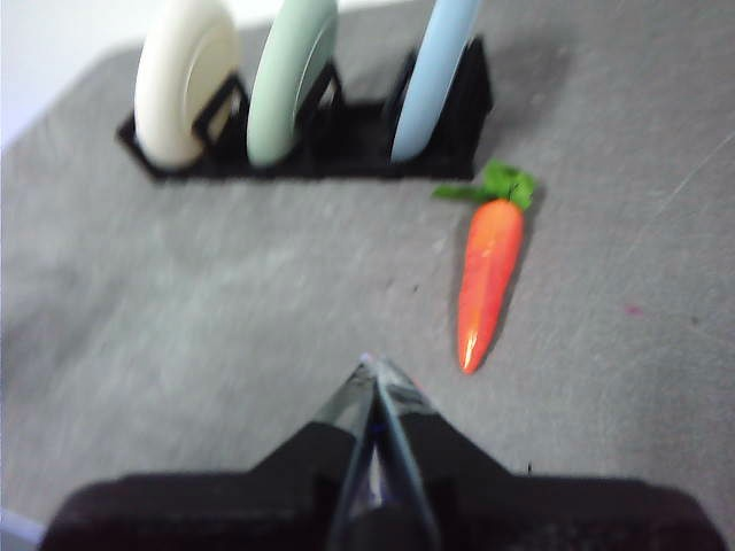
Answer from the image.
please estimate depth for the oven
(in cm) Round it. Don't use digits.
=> Can't see any oven
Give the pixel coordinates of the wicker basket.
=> No wicker basket in this image
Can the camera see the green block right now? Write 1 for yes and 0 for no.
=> 0
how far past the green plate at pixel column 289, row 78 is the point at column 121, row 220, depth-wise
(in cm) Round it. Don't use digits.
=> Eighteen centimetres
